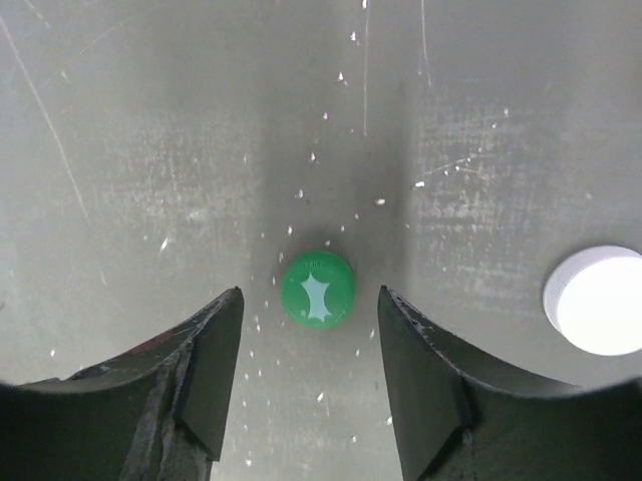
<question>Say the depth of the green cap. Give it in m. Number only.</question>
<answer>0.150</answer>
